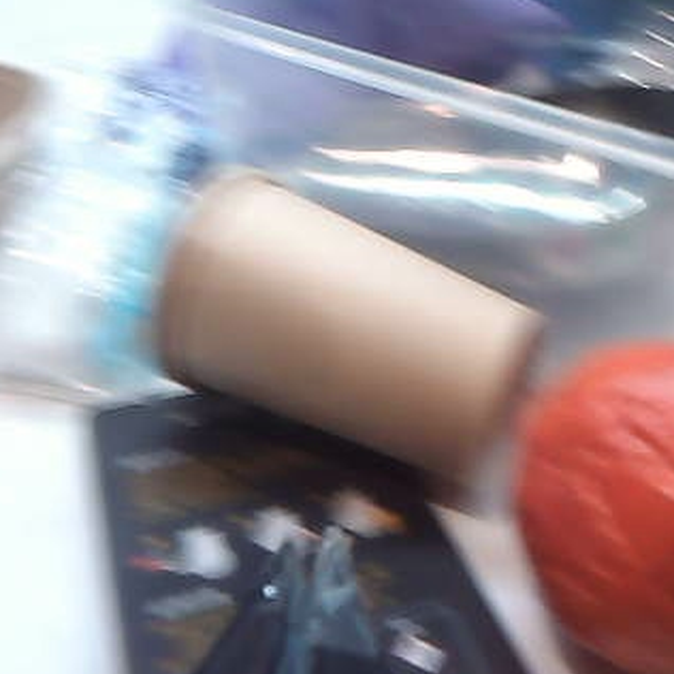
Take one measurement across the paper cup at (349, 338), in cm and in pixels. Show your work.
Real size ≈ 5.7 cm
Opposite edges: (310, 424), (393, 242)
Size in pixels = √((393 - 310)² + (424 - 242)²) = 200 px
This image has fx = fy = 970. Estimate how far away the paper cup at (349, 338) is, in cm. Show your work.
Distance = focal length · real size / size in pixels = 970 · 5.7 / 200 = 27.6 cm
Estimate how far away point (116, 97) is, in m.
0.42
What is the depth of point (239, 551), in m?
0.25
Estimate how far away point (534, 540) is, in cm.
22.1
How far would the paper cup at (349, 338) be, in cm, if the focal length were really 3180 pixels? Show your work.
Distance = focal length · real size / size in pixels = 3180 · 5.7 / 200 = 90.6 cm
